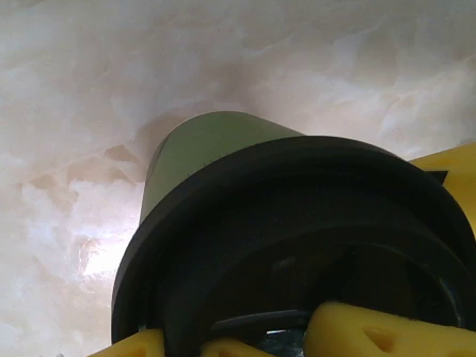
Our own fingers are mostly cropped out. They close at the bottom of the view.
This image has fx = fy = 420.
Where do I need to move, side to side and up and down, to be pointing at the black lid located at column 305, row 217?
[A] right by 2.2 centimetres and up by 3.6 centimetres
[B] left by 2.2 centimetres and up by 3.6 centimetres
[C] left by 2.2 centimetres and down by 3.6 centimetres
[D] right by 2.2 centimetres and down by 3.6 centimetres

[A]

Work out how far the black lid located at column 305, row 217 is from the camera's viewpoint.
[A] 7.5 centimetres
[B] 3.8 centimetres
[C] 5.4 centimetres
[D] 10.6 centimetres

[A]

